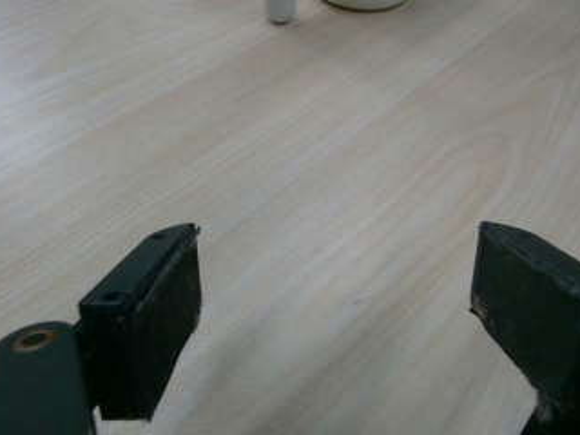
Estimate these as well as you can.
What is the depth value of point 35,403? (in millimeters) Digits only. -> 52
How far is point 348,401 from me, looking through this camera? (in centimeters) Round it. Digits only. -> 11
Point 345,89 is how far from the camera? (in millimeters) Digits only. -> 193
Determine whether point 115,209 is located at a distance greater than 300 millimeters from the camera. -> no
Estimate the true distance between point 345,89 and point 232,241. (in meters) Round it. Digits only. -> 0.10
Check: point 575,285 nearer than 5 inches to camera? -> yes
